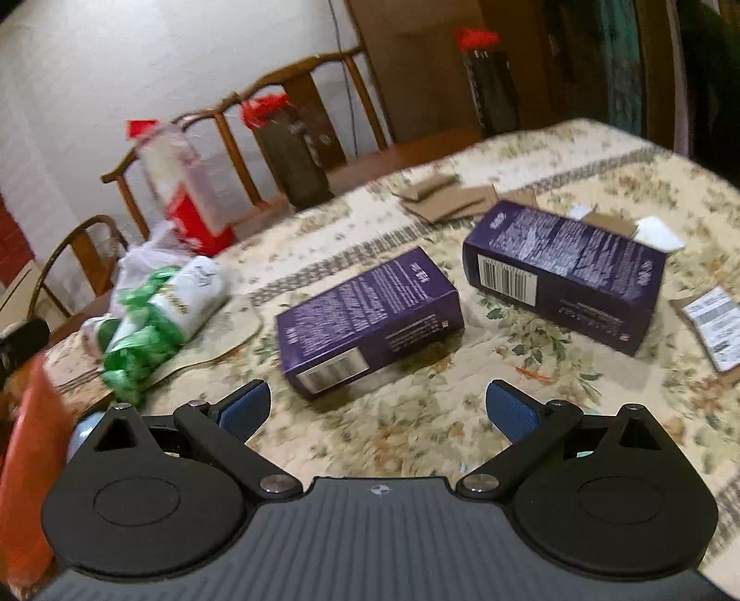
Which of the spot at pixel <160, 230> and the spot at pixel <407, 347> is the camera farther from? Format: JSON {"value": "spot at pixel <160, 230>"}
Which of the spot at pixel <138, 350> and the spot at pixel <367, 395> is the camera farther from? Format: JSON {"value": "spot at pixel <138, 350>"}
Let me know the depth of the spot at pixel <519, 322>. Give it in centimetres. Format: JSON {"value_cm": 21.7}
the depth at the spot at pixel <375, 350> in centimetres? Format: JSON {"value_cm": 21.3}
